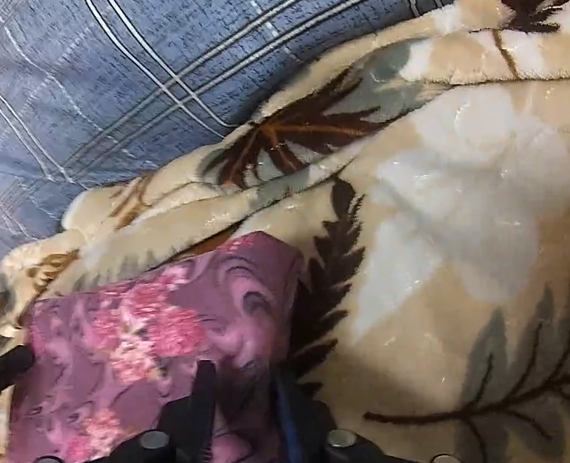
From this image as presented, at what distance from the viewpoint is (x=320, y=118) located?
0.562ft

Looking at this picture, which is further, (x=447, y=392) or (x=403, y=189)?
(x=403, y=189)

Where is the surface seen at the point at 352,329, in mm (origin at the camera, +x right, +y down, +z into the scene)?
(26, 36, 129)

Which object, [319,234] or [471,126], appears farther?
[319,234]

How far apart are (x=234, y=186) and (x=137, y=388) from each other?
11.7 centimetres

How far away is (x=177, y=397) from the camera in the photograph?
0.11m

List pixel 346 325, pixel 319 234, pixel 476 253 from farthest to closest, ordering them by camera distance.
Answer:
pixel 319 234
pixel 346 325
pixel 476 253

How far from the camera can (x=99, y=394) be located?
14.0 cm

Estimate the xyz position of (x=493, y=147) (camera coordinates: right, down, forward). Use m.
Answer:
(0.083, -0.035, 0.120)

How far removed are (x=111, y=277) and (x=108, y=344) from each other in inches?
3.99

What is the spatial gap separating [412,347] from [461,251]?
0.122 ft

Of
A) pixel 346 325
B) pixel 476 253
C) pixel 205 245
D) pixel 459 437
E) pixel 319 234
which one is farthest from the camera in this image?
pixel 205 245

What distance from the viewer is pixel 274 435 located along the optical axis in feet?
0.32

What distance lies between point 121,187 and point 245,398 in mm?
220

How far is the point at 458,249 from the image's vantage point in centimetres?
11.6

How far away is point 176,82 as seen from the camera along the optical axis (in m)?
0.20

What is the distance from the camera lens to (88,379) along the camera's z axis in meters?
0.15

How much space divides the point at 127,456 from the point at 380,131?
0.16 meters

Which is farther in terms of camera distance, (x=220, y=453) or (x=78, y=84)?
(x=78, y=84)

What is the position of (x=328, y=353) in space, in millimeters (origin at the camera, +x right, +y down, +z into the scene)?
(18, 46, 129)

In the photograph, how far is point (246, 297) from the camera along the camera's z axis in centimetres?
12.1

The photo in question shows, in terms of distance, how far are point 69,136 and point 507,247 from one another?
0.30m

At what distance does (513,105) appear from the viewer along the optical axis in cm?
11.8
